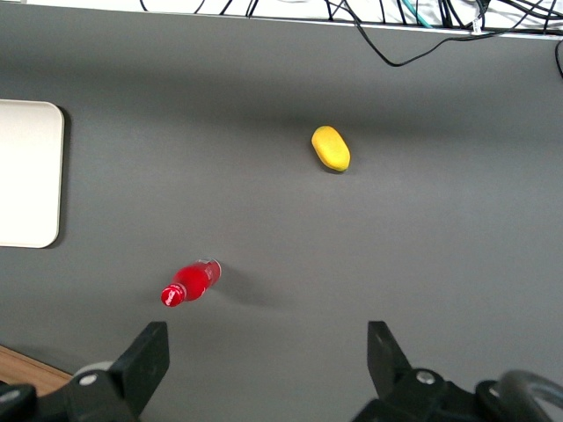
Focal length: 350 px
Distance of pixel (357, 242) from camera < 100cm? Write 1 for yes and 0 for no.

1

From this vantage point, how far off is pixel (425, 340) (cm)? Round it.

65cm.

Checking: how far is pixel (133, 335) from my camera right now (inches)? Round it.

Roughly 26in from the viewpoint.

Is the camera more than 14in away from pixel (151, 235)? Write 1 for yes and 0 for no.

1

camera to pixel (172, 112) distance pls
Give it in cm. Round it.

Roughly 64cm.

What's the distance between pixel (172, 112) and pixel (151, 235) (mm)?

They're about 227mm apart.

